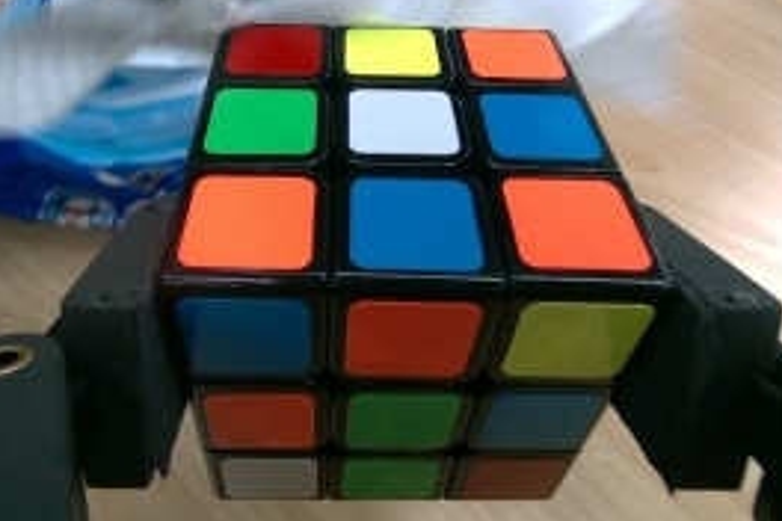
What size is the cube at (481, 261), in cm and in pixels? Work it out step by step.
True size ≈ 5.0 cm
Opposite edges: (164, 261), (659, 261)
Apparent size = 659 - 164 = 495 px
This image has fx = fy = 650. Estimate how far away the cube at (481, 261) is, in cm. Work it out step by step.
Distance from the camera = focal length * true size / apparent size = 650 * 5.0 / 495 = 6.6 cm
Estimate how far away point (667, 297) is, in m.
0.06
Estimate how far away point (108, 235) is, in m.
0.20
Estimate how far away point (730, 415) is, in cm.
6.4
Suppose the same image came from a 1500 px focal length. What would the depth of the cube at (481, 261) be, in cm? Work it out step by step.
Distance from the camera = focal length * true size / apparent size = 1500 * 5.0 / 495 = 15.2 cm
